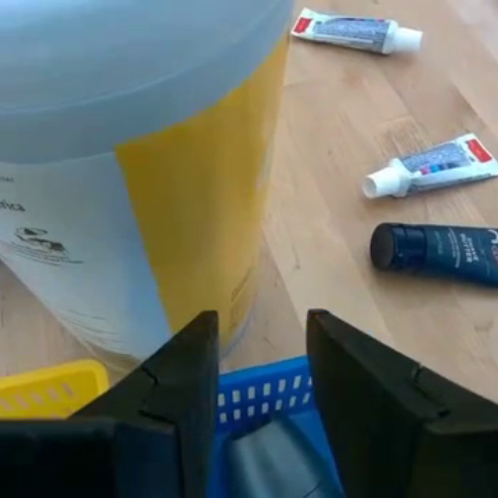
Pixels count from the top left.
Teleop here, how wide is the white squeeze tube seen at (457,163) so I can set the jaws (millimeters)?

25

